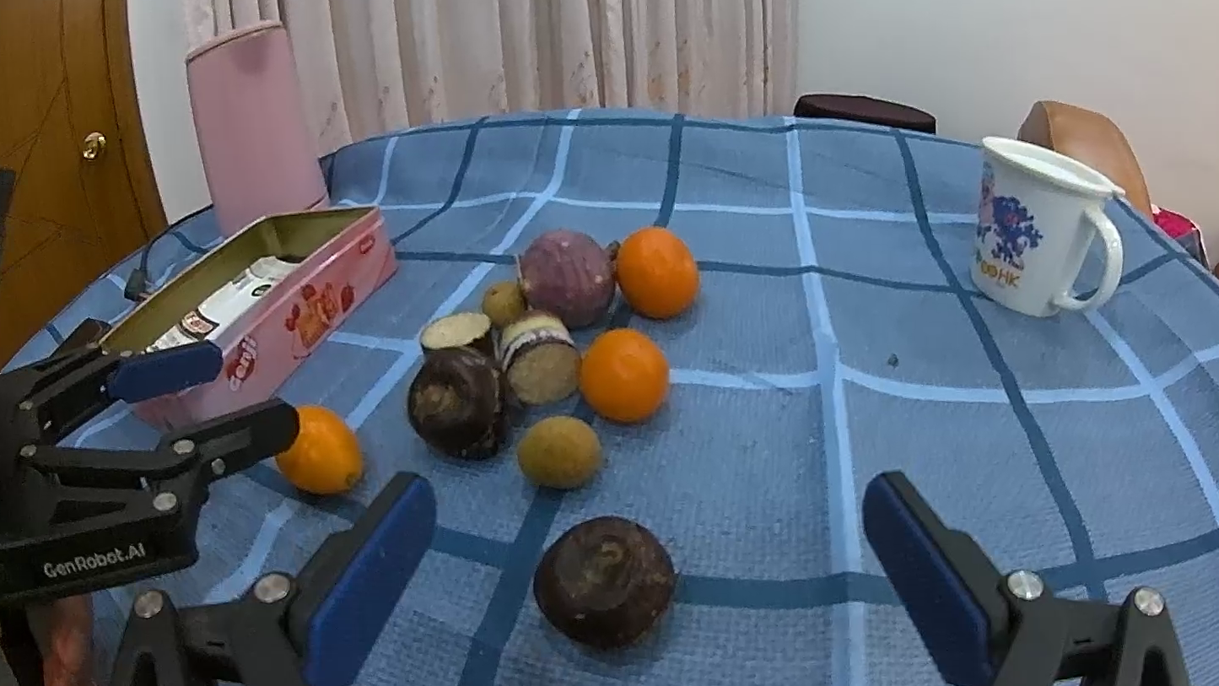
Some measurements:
The camera sees the small orange located at (622,379) at a depth of 19.7 cm.
The small orange located at (622,379) is roughly 3.7 cm across.
The mug located at (1039,218) has a depth from the camera of 23.1 cm.
